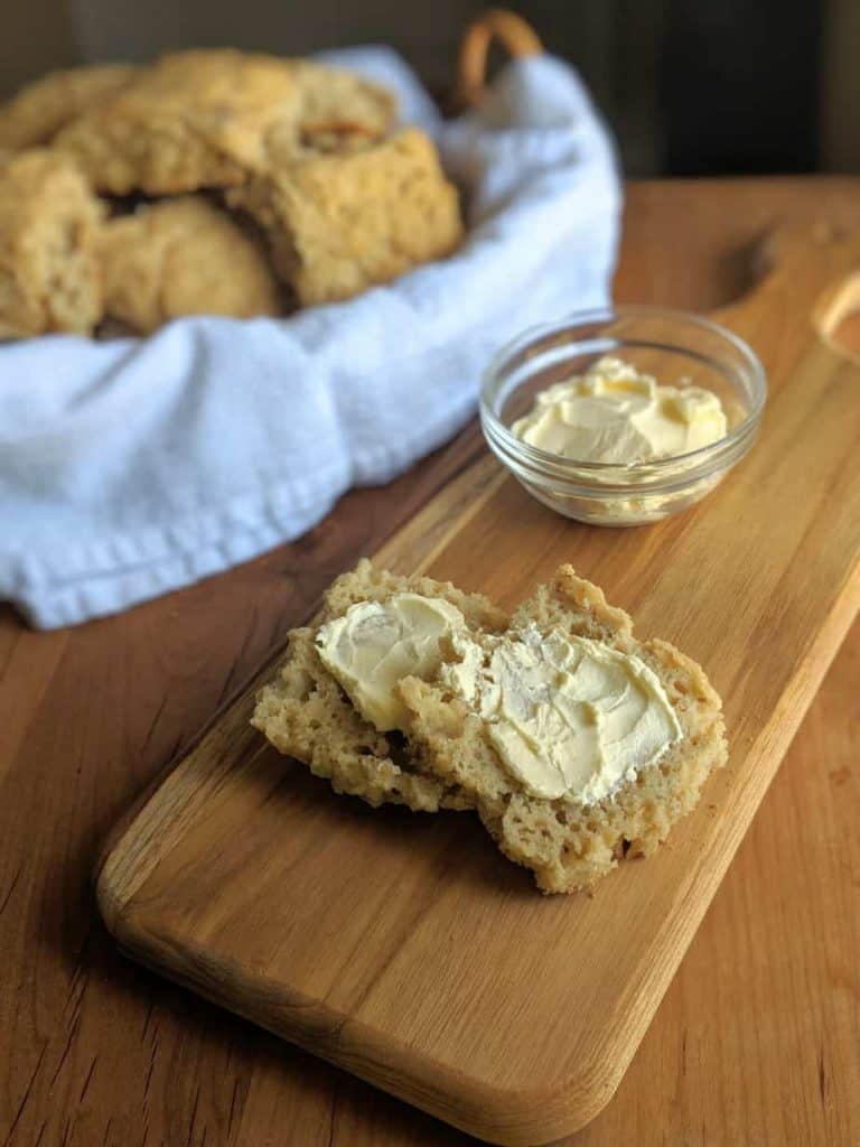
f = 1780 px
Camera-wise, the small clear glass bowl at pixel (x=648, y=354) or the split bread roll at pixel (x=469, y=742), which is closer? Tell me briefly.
That would be the split bread roll.
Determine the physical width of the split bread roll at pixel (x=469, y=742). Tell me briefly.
roughly 71 millimeters
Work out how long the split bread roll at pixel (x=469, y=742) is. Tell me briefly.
Roughly 120 millimeters at its longest.
